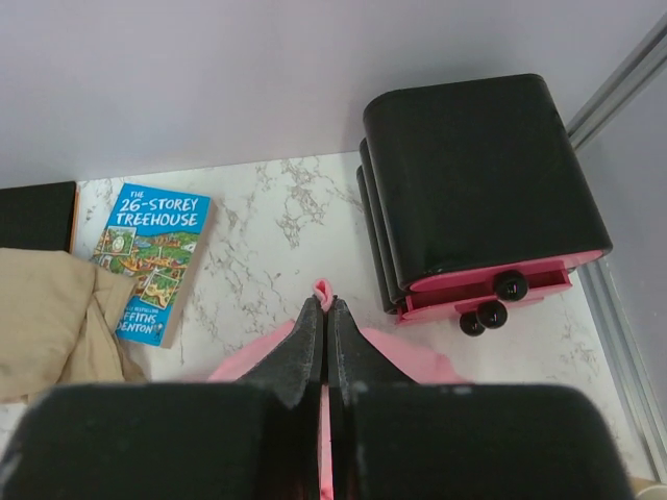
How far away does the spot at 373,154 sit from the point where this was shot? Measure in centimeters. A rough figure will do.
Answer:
41
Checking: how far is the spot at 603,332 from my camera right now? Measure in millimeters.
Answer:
509
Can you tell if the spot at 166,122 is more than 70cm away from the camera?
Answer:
no
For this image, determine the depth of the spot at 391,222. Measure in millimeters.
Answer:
382
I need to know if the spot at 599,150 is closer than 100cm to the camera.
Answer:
yes
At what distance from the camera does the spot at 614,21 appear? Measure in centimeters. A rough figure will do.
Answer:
41
